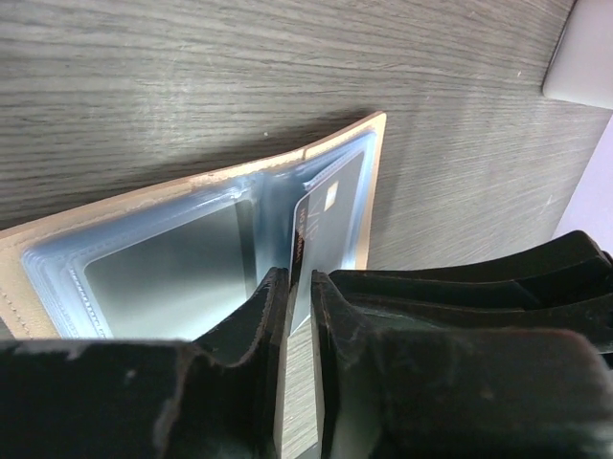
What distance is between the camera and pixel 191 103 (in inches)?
4.60

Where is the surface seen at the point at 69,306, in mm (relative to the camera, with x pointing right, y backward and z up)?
(-71, -110, -22)

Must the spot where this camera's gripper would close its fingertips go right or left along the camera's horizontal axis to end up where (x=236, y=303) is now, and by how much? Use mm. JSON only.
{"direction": "left", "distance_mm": 27}

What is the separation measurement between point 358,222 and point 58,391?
174 mm

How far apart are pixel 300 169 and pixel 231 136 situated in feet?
0.098

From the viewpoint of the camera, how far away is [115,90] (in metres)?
0.101

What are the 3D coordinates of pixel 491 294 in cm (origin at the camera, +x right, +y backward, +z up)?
(8.2, -16.5, -2.8)

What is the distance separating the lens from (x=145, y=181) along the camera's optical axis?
11.8cm

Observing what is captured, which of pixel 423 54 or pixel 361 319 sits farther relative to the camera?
pixel 423 54

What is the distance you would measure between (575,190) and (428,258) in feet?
1.372

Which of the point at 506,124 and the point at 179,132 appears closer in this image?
the point at 179,132

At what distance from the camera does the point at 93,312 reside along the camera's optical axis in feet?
0.381

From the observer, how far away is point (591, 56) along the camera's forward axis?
0.890 feet

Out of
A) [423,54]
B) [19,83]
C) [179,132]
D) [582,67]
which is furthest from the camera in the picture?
[582,67]

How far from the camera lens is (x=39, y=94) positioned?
0.091 metres

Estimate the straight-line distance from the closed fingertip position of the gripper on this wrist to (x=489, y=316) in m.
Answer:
0.078

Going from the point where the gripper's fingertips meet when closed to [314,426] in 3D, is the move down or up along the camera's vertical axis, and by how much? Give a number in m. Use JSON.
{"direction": "down", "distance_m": 0.132}

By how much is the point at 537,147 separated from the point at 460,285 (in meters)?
0.266

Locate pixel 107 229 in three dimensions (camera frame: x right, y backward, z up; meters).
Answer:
(-0.059, -0.110, 0.000)

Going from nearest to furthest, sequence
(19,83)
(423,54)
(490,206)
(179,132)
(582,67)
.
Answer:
1. (19,83)
2. (179,132)
3. (423,54)
4. (582,67)
5. (490,206)

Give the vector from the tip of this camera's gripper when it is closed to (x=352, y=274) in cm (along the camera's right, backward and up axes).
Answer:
(2.5, -3.0, -0.2)

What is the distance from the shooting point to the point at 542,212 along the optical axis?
19.00 inches

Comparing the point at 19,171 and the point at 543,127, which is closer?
the point at 19,171

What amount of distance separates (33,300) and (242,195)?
0.234ft

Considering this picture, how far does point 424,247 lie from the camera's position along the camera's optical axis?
28.0cm

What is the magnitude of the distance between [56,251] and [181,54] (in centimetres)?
6.6

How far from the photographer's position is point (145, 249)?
4.74 inches
